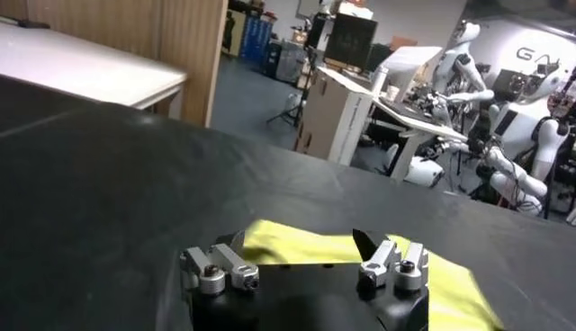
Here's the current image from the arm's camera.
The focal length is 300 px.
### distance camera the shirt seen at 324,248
37.6 centimeters

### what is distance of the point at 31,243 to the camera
27.8 centimeters

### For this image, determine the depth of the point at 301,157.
65.5 centimeters

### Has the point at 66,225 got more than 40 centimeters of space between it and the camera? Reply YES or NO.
NO

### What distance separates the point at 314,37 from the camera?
312.1 centimeters

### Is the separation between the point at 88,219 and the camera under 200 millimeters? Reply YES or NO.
NO

